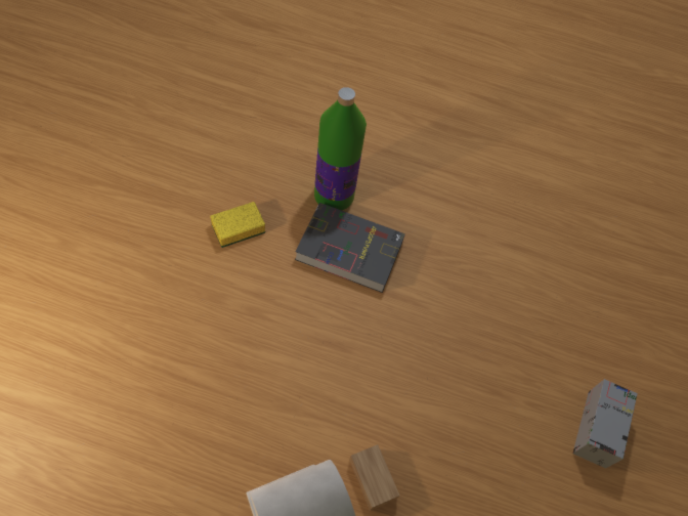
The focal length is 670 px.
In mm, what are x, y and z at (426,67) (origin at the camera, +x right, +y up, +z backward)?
(207, 479, -1677)

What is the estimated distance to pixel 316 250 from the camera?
1347 mm

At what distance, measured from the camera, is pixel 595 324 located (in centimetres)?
135.5

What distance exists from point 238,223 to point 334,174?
0.724 feet

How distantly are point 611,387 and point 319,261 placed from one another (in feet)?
1.956

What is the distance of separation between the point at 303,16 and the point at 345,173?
618 millimetres

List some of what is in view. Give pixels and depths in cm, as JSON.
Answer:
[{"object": "book", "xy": [349, 247], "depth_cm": 135.7}, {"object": "box", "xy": [605, 424], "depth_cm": 117.4}, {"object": "sponge", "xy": [238, 224], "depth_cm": 136.0}, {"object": "block", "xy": [374, 477], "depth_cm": 113.7}]

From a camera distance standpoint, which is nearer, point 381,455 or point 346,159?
point 381,455

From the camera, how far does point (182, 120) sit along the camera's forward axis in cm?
152.5

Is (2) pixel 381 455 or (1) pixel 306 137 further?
(1) pixel 306 137

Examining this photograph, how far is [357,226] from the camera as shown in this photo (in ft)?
4.537

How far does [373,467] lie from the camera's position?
114.5 cm

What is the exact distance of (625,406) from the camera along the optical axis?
119.3 centimetres

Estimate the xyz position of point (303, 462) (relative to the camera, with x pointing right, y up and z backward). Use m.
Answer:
(-0.071, -0.357, -1.171)

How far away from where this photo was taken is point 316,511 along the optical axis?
2.462 feet

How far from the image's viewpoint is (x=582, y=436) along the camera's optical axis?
1204 mm

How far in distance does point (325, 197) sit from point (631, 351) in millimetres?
694

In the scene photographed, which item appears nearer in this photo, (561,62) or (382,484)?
(382,484)
